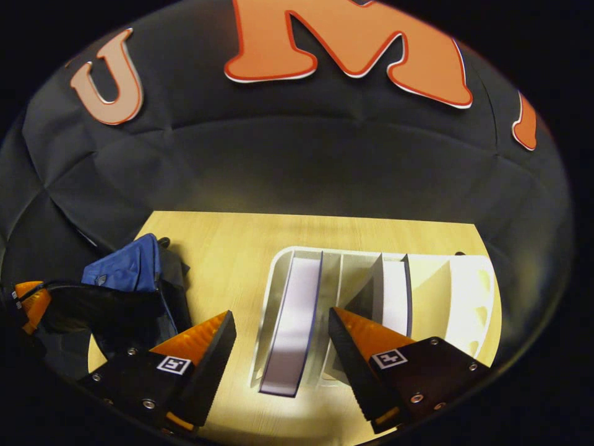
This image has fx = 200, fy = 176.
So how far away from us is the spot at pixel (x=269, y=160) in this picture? ~40.2 centimetres.
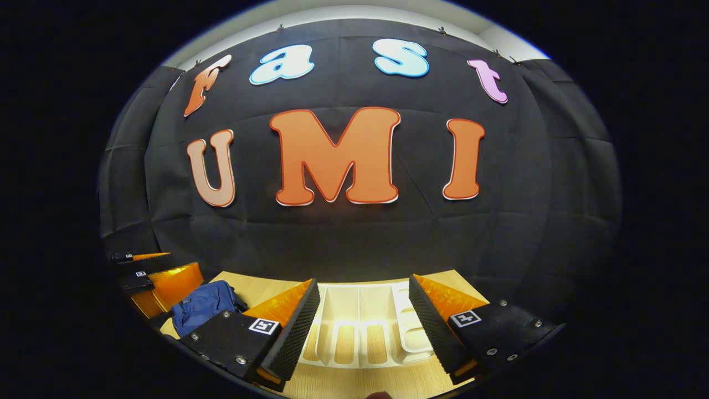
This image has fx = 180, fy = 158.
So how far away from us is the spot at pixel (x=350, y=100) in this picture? ~40.7 centimetres.
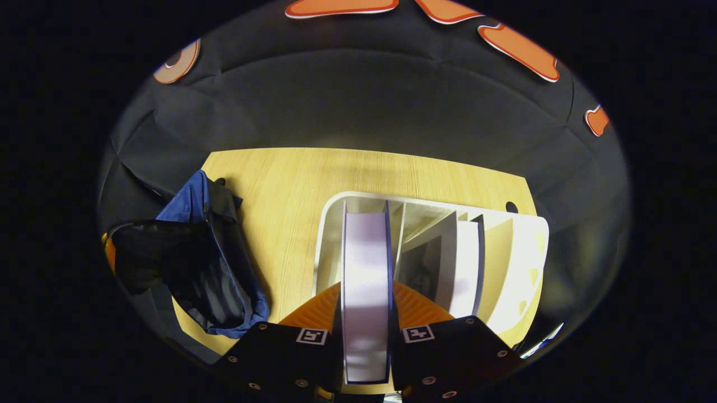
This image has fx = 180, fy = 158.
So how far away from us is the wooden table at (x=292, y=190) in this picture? ~37.1 centimetres.
